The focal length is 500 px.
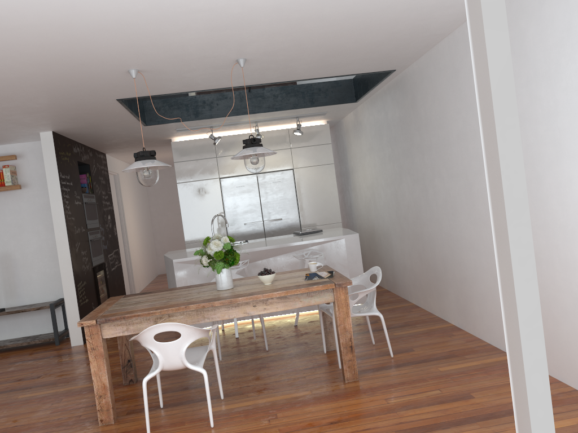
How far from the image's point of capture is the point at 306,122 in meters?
7.70

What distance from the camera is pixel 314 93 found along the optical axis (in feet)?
21.0

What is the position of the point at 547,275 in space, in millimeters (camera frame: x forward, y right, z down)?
(3155, 1628, 372)

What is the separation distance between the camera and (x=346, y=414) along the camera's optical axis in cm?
309

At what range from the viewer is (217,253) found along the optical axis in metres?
3.84

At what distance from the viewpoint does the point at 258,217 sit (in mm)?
7584

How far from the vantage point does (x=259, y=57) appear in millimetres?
3951

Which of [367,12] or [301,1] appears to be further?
[367,12]

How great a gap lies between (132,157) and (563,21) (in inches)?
303

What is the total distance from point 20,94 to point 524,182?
154 inches

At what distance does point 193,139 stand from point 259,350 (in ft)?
12.6

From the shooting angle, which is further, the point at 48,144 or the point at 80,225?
the point at 80,225

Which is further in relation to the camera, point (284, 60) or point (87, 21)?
point (284, 60)

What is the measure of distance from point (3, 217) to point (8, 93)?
2766 millimetres

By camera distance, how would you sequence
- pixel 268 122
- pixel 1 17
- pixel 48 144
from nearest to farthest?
pixel 1 17 < pixel 48 144 < pixel 268 122

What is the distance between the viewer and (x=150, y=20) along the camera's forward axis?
9.57 ft

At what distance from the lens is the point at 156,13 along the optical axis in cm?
282

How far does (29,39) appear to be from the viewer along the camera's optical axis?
9.73 feet

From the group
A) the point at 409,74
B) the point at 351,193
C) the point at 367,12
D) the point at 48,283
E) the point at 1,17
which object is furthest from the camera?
the point at 351,193

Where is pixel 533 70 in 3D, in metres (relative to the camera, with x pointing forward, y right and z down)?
(3.01, 1.47, -0.88)

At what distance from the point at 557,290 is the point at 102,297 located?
5684 millimetres

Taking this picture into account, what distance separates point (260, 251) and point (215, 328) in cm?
242

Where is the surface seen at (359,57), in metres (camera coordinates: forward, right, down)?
(4.34, 0.61, -1.38)
